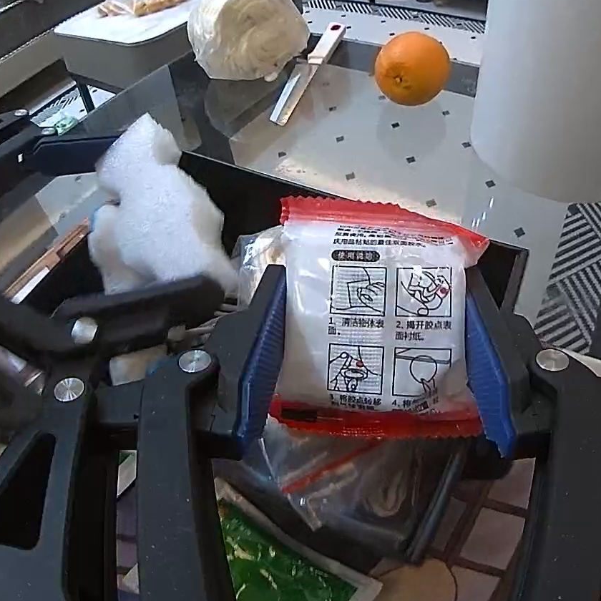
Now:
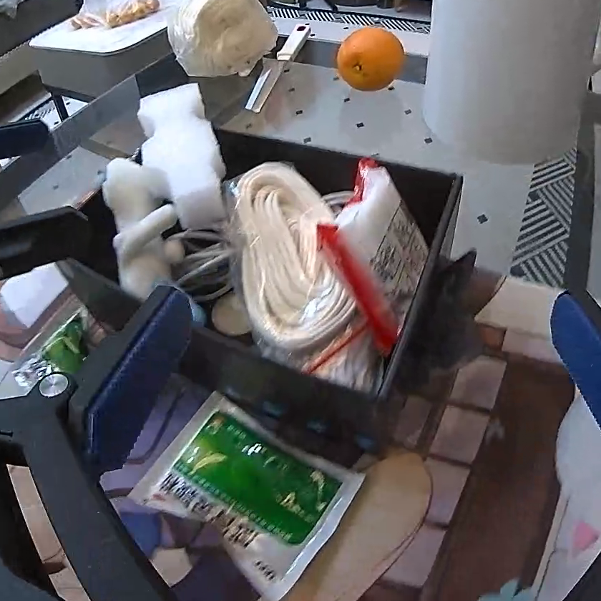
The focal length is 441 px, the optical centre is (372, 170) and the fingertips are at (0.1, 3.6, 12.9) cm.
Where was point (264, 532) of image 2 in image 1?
out of view
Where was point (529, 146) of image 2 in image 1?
[595, 182]
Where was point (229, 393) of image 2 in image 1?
[234, 480]
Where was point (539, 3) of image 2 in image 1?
out of view
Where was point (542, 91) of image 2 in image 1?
out of view
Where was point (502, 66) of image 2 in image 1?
[570, 93]
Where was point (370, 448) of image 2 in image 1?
[390, 554]
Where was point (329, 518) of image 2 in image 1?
out of view
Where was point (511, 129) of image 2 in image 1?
[575, 163]
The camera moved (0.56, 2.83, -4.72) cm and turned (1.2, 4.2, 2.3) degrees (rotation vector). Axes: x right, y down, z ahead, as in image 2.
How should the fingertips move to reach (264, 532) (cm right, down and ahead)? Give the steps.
In image 1: out of view, so can't triangulate
Depth ≈ 13.0 cm
Right of the camera ≈ -4.4 cm
Down from the camera ≈ 14.8 cm
From the fingertips = (right, down, depth) − fingertips = (-4.4, 14.8, 13.0) − (0.1, 3.6, 12.9) = (-4.5, 11.2, 0.1) cm
Would the fingertips close on that exact spot? no
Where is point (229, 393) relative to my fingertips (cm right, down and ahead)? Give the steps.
In image 1: (234, 480)
Lens distortion: too large to triangulate
Depth ≈ 17.5 cm
Right of the camera ≈ -6.5 cm
Down from the camera ≈ 10.2 cm
From the fingertips = (right, down, depth) − fingertips = (-6.5, 10.2, 17.5) − (0.1, 3.6, 12.9) = (-6.6, 6.6, 4.6) cm
Would the fingertips close on that exact spot? no
